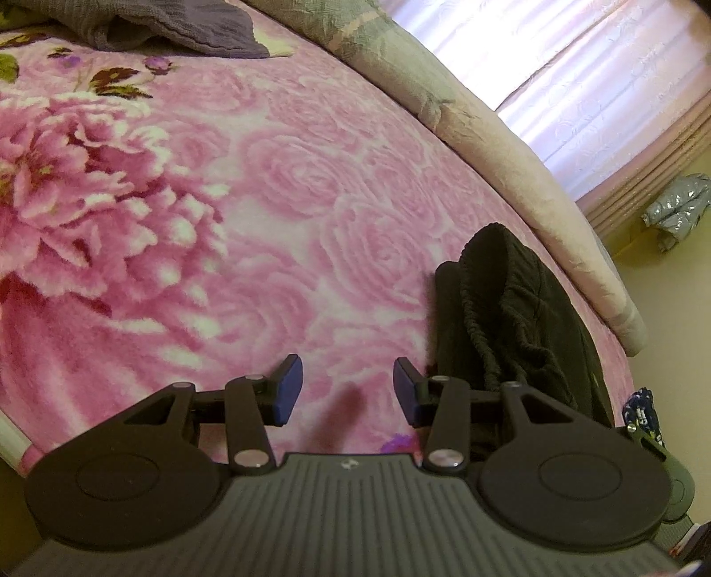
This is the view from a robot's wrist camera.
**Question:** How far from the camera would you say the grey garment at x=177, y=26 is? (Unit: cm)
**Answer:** 21.8 cm

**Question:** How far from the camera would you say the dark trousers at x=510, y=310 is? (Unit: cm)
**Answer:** 19.7 cm

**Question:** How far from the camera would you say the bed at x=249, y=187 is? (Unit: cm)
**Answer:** 21.6 cm

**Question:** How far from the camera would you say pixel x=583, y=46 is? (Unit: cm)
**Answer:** 113.4 cm

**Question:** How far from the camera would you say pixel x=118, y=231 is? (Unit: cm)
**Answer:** 13.9 cm

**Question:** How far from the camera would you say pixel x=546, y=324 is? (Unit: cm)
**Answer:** 21.3 cm

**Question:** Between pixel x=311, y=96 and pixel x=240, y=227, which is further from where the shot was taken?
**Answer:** pixel x=311, y=96

